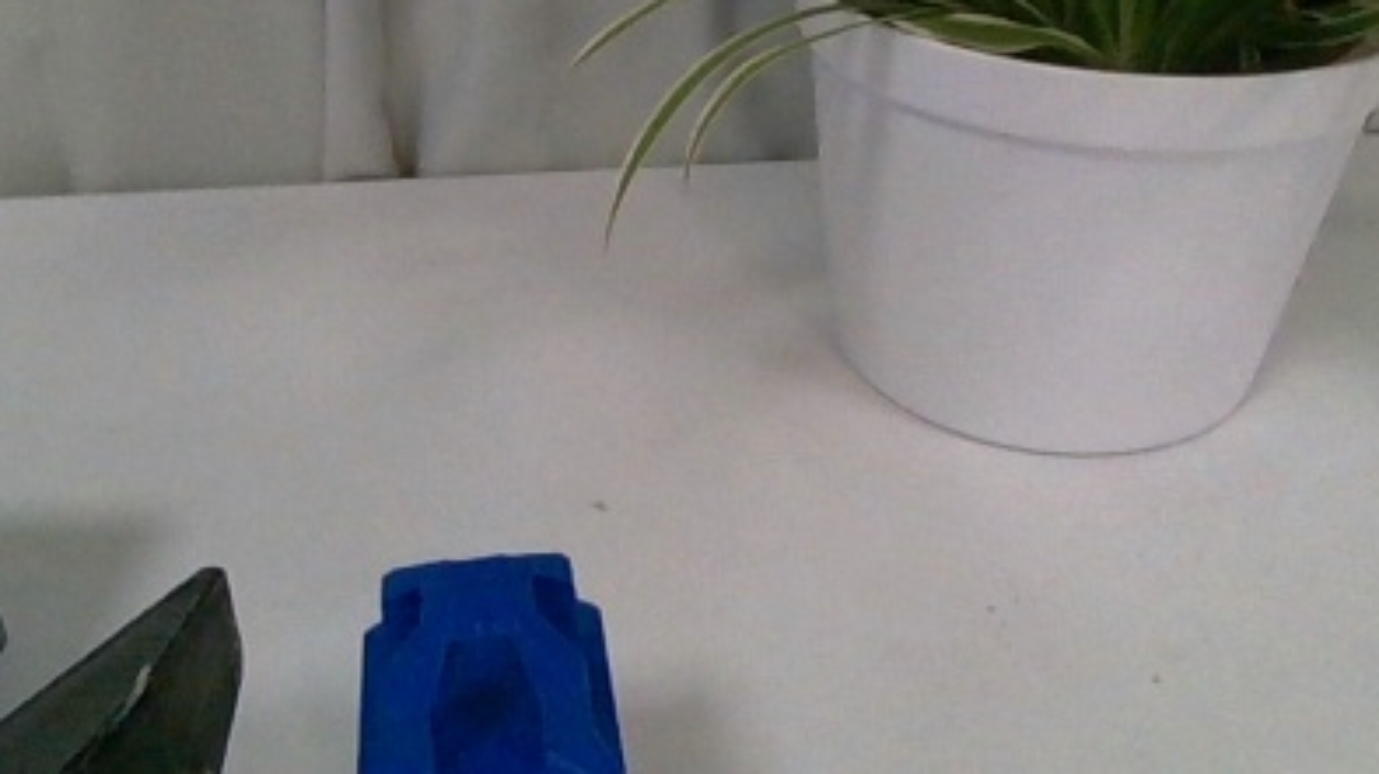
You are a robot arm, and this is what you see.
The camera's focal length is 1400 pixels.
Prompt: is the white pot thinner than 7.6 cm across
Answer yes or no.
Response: No.

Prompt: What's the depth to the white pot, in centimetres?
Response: 36.2

